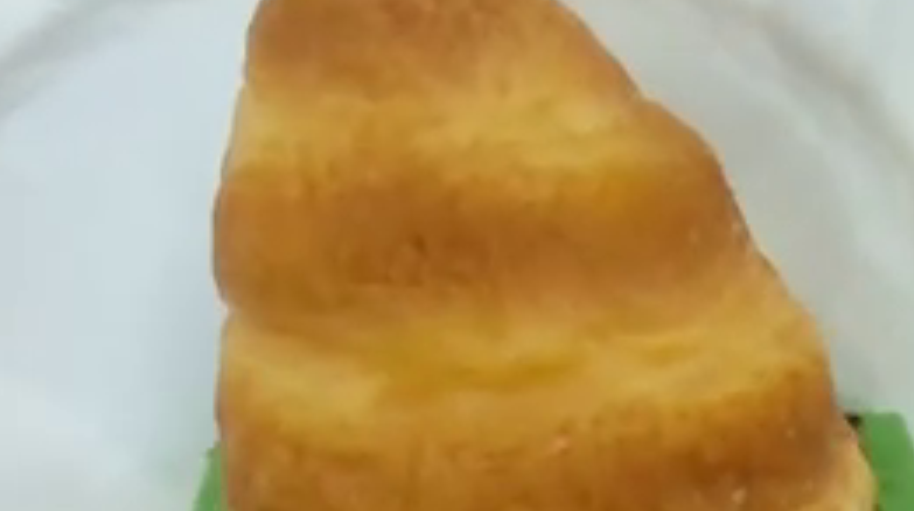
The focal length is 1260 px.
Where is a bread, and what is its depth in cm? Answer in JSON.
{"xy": [544, 477], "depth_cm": 10.1}
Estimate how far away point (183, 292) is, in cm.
14.4
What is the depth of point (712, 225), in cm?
11.1
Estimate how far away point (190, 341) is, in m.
0.146
